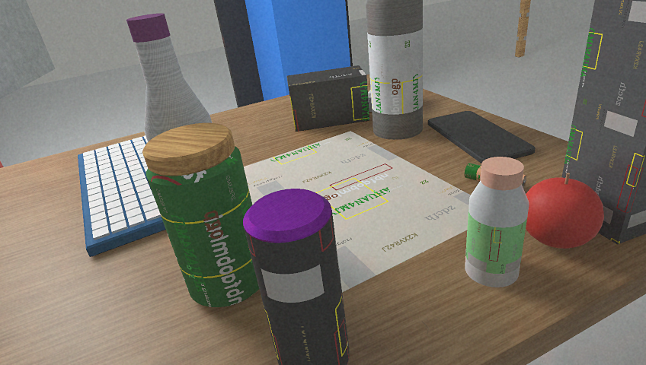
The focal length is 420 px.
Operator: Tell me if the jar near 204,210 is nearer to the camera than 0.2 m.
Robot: no
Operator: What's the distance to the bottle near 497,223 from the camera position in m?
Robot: about 0.326 m
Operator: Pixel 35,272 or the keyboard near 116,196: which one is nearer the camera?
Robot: pixel 35,272
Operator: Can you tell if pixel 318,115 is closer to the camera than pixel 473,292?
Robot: no
